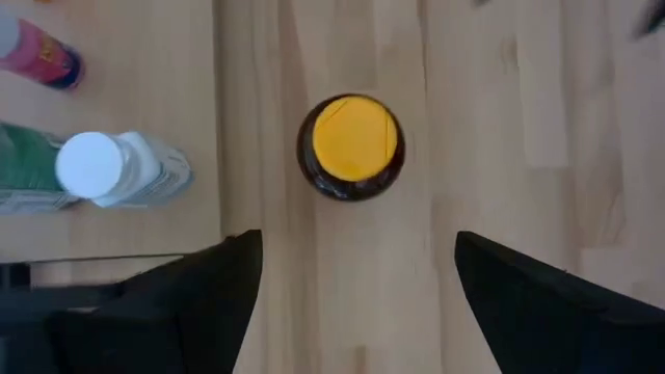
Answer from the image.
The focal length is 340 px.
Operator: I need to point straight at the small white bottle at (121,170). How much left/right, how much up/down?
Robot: The offset is 133mm to the left and 0mm up.
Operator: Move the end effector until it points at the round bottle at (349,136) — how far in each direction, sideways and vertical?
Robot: Move the gripper 2mm to the left and 20mm up.
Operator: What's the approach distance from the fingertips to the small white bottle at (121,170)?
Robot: That'd be 87mm.
